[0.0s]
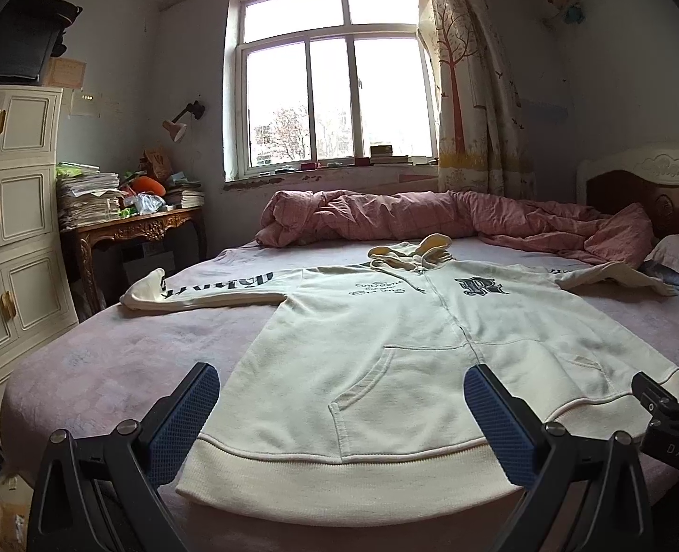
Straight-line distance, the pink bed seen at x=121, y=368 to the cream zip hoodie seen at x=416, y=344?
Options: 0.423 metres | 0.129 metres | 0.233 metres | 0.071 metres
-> 0.423 metres
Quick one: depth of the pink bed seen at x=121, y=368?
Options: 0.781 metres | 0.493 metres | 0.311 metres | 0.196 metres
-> 0.311 metres
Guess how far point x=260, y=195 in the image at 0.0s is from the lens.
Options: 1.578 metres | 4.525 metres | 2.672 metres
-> 1.578 metres
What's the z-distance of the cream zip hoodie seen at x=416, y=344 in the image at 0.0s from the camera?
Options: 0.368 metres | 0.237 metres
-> 0.368 metres
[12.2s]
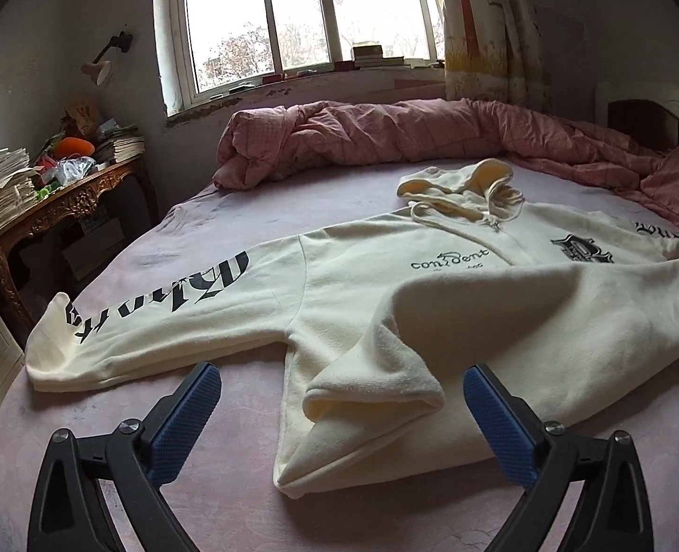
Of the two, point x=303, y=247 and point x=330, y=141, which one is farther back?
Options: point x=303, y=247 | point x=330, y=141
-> point x=330, y=141
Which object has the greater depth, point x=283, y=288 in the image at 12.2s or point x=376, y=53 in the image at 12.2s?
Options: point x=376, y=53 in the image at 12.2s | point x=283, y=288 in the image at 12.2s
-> point x=376, y=53 in the image at 12.2s
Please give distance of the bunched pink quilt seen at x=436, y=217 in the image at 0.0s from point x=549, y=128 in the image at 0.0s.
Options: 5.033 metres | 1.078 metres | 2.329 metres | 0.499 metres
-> 1.078 metres
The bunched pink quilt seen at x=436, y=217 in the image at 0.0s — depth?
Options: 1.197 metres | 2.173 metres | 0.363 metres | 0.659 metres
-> 1.197 metres
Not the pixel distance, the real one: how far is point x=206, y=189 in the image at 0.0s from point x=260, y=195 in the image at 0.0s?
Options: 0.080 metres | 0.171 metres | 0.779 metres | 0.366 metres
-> 0.366 metres
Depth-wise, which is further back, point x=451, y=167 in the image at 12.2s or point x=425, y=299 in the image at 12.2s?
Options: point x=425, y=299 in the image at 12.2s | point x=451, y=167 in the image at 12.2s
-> point x=451, y=167 in the image at 12.2s
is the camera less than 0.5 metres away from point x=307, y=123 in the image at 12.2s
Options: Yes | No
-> No
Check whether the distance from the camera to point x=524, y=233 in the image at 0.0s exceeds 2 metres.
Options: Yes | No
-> No
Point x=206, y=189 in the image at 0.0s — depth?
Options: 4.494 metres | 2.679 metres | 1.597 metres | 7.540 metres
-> 1.597 metres
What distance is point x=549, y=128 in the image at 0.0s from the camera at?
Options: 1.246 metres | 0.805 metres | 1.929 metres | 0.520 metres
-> 1.246 metres
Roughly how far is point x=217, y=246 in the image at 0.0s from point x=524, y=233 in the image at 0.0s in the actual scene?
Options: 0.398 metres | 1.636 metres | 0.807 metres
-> 1.636 metres
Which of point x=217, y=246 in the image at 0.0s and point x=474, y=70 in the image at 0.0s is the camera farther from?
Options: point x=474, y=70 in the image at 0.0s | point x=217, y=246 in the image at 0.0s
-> point x=217, y=246 in the image at 0.0s
